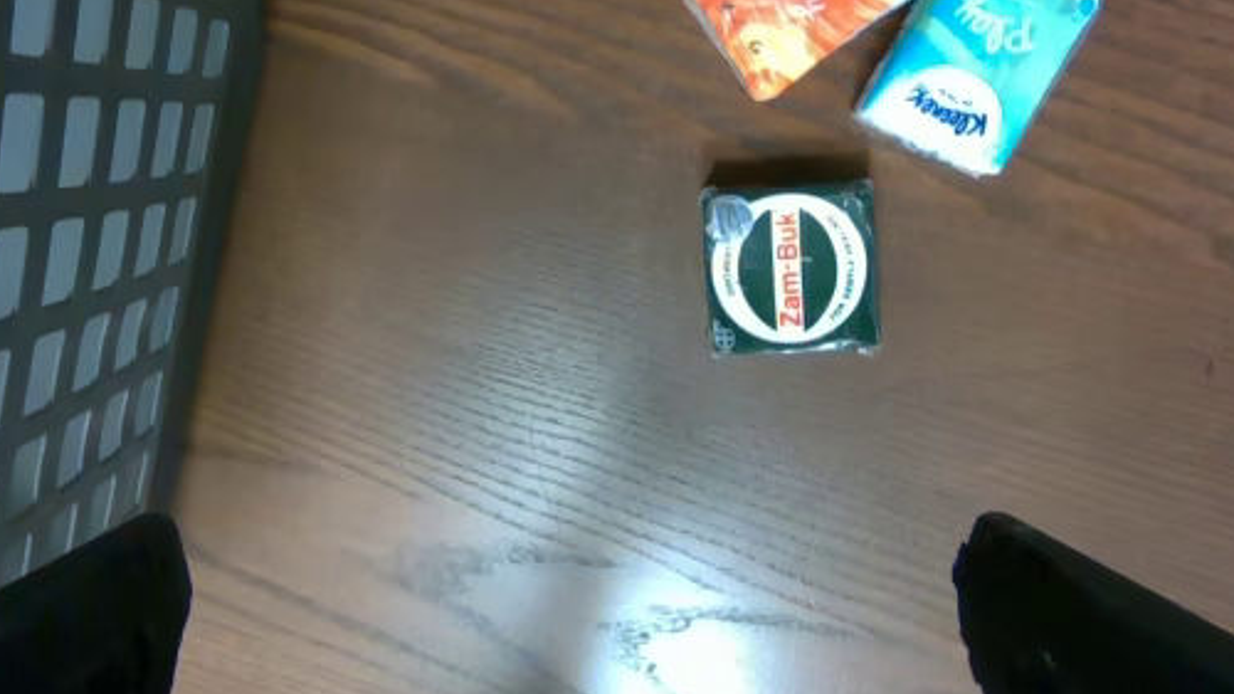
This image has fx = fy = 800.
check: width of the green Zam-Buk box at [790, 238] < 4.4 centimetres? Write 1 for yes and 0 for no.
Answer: 0
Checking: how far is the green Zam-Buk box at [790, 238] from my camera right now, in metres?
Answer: About 0.293 metres.
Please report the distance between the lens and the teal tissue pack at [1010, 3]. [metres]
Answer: About 0.263 metres.
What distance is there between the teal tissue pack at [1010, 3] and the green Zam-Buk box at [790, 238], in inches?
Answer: About 4.1 inches.
